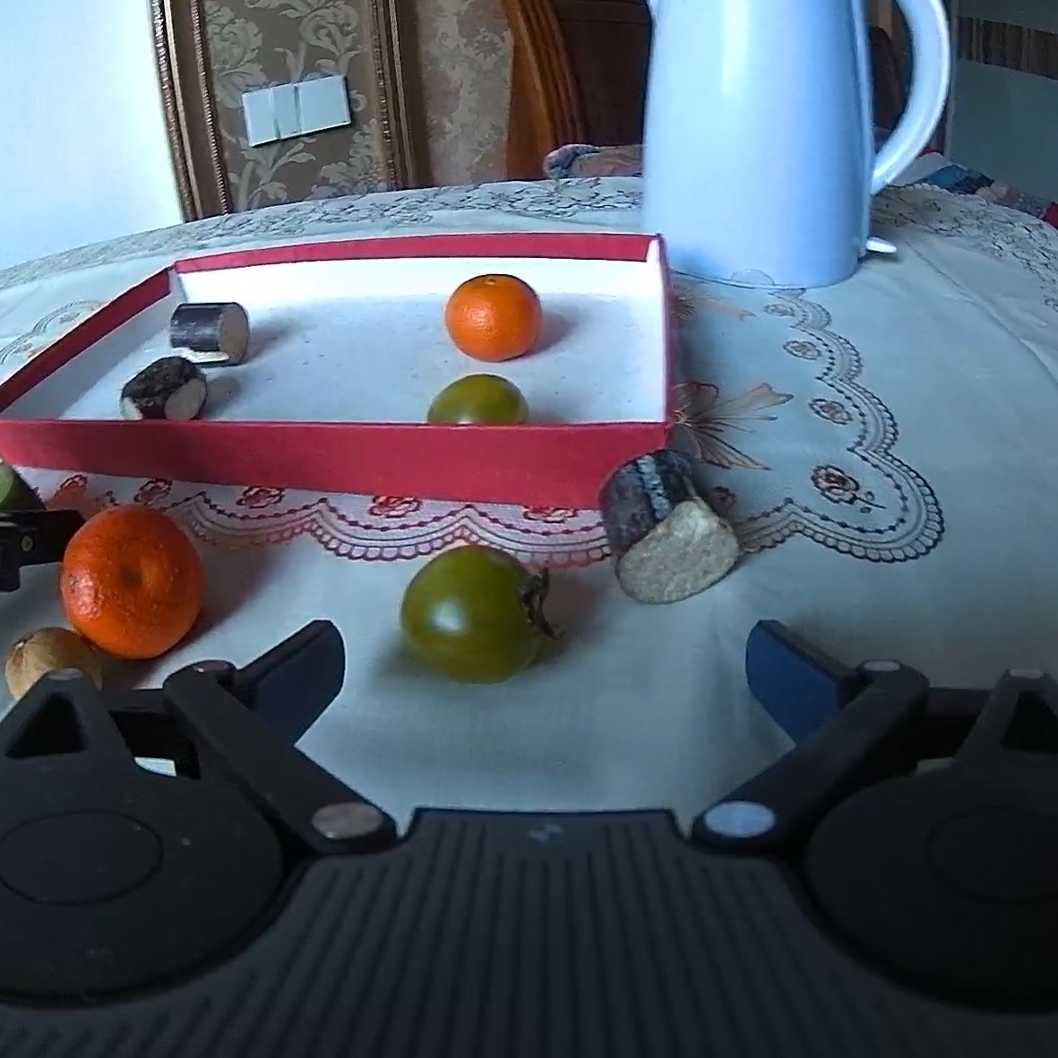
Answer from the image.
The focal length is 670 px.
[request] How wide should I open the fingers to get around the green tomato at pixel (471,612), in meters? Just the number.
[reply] 0.034
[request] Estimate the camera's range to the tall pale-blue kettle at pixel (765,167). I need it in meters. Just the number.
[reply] 0.345
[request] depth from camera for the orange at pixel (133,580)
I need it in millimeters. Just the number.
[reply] 154
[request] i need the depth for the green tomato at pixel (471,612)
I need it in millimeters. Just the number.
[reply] 147
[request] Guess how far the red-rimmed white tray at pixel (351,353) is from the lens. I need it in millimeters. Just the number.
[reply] 315
